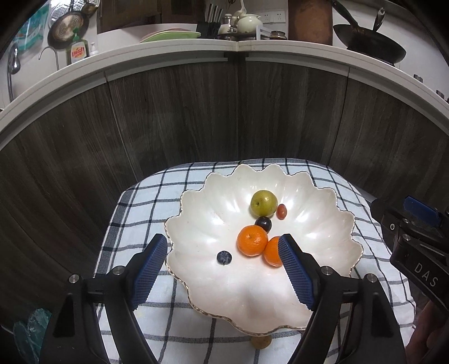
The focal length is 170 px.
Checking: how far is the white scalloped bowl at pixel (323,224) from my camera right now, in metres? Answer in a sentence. Seen from the camera, the white scalloped bowl at pixel (323,224) lies at a depth of 0.260 m.
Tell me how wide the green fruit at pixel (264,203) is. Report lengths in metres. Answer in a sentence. The green fruit at pixel (264,203) is approximately 0.046 m in width.
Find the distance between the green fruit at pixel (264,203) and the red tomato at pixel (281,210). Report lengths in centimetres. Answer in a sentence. The Euclidean distance from the green fruit at pixel (264,203) to the red tomato at pixel (281,210) measures 4.5 cm.
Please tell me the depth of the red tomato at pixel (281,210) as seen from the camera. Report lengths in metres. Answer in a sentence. The distance from the camera to the red tomato at pixel (281,210) is 0.298 m.
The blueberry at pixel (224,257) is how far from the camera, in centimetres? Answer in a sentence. The z-distance from the camera to the blueberry at pixel (224,257) is 23.8 cm.
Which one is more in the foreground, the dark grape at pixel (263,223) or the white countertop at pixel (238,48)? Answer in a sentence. From the camera's viewpoint, the closer of the dark grape at pixel (263,223) and the white countertop at pixel (238,48) is the dark grape.
